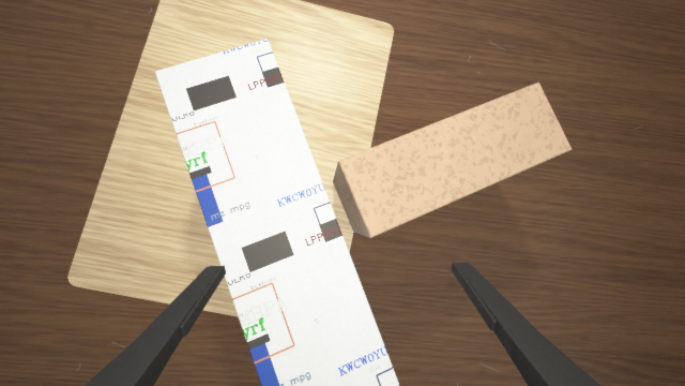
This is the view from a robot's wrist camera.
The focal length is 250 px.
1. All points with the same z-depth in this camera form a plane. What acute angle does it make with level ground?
8°
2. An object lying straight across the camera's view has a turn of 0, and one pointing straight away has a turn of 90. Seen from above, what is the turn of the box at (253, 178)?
69°
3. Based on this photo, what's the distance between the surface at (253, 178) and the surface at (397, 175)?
9.3 cm
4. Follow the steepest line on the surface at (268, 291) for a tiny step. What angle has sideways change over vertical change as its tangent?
90°
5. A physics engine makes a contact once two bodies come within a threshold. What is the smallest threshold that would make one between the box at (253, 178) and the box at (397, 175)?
1.6 cm
